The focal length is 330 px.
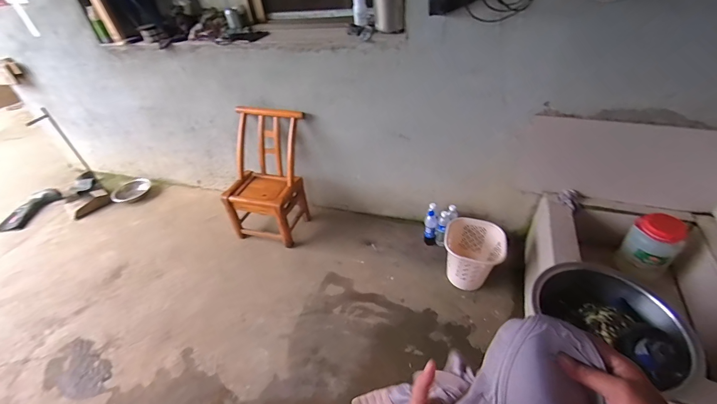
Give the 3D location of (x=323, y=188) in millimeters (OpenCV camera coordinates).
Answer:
(-223, -89, 2130)

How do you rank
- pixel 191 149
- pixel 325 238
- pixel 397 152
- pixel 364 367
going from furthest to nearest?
pixel 191 149 > pixel 325 238 > pixel 397 152 > pixel 364 367

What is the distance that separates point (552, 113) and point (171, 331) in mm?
2044

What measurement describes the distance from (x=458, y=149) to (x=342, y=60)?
75.8 centimetres

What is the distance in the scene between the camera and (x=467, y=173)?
1.857 metres

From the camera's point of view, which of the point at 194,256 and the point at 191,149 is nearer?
the point at 194,256

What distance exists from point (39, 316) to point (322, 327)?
1.518 metres

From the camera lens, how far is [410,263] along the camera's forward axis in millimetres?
1880

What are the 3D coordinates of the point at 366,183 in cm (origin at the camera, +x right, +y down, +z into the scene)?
(5.1, -11.6, 207.6)

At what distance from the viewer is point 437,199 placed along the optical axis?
6.520 feet

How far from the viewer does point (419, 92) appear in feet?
5.360

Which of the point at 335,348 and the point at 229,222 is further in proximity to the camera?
the point at 229,222

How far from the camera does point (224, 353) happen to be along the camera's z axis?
150.7 centimetres

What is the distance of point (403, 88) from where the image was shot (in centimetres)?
163.8

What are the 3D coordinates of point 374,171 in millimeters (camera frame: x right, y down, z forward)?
(100, -186, 2014)

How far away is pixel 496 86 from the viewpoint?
1.449 meters

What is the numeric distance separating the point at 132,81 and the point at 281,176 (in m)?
1.149

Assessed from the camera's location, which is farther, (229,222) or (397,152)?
(229,222)

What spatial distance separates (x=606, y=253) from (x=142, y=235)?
2.699 m

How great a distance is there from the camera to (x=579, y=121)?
1.522 metres

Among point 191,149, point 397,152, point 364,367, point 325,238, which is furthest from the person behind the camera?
point 191,149

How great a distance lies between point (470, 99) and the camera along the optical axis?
1.571 meters

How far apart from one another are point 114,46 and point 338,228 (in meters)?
1.748
